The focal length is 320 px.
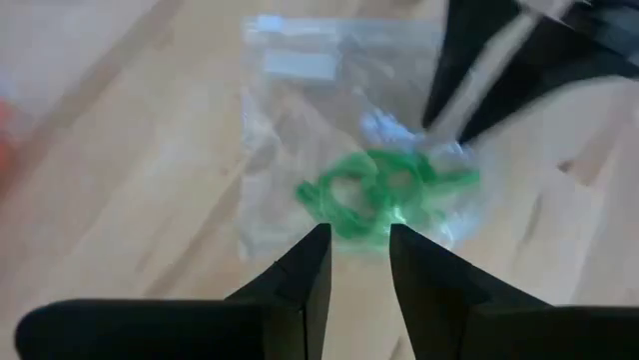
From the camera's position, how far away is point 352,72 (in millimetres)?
213

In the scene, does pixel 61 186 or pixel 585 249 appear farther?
pixel 585 249

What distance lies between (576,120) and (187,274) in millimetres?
278

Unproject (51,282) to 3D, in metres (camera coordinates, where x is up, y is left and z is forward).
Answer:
(-0.050, 0.137, 0.161)

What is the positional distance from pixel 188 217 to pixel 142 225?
2.4cm

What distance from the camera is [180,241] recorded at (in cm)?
17.4

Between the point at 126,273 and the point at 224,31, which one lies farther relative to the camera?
the point at 224,31

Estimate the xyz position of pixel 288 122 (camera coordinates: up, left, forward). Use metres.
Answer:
(0.037, 0.021, 0.198)

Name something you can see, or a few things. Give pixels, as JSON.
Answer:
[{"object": "clear plastic bag", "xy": [290, 130]}]

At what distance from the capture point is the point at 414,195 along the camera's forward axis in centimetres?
19.9

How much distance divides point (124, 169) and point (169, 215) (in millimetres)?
36

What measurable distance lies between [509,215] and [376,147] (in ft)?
0.32

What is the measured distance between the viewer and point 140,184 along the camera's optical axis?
0.18m

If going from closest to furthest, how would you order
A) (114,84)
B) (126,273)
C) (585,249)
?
(126,273) < (114,84) < (585,249)

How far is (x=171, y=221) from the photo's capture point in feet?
0.58

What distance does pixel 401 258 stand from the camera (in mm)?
86

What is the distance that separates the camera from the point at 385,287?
0.18 metres

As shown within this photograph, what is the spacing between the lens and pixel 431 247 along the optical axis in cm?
8.4
